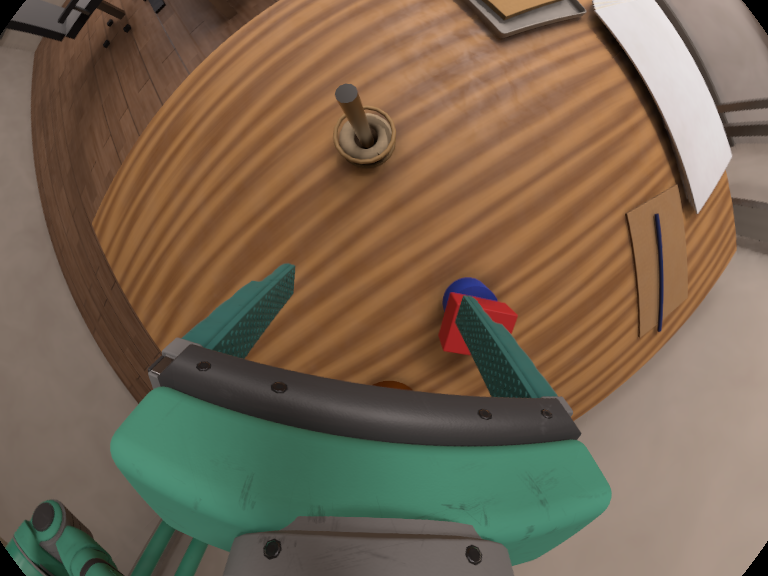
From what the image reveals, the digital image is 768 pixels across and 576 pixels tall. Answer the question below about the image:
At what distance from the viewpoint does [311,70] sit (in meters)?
0.340

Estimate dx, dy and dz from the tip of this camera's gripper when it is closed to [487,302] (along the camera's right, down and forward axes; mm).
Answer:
(149, 15, 161)

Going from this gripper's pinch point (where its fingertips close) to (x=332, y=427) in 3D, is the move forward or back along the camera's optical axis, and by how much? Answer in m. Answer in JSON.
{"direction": "back", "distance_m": 0.149}

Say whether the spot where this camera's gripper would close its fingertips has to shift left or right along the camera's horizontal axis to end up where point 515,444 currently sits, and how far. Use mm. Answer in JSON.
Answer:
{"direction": "right", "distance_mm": 41}

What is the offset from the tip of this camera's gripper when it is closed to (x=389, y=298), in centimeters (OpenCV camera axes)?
(1.3, 1.2, 23.6)

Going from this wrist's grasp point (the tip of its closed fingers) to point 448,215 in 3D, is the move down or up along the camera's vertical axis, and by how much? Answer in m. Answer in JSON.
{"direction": "up", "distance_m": 0.115}

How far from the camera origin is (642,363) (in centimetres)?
47.1

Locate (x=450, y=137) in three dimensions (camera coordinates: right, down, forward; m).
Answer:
(0.100, -0.227, 0.368)

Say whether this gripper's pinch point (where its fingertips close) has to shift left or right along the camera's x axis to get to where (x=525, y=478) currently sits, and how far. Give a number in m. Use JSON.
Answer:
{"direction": "right", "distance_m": 0.038}

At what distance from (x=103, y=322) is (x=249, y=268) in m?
2.237

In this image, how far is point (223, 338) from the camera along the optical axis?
0.098m

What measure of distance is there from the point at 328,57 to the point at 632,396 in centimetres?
115.8

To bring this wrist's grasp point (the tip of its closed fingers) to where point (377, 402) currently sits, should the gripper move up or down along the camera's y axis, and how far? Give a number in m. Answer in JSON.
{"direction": "down", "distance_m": 0.026}

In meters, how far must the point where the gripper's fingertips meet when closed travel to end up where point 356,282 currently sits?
0.235

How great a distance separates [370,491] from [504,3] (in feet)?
2.025

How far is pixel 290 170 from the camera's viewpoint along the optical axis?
391 millimetres

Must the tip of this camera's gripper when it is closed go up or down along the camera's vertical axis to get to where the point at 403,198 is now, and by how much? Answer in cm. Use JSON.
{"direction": "up", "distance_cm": 13.9}

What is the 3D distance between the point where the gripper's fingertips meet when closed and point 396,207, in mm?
233

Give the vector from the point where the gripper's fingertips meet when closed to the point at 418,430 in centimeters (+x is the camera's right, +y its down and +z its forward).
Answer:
(1.3, 3.1, -14.5)

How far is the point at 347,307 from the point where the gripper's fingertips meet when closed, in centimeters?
25.1
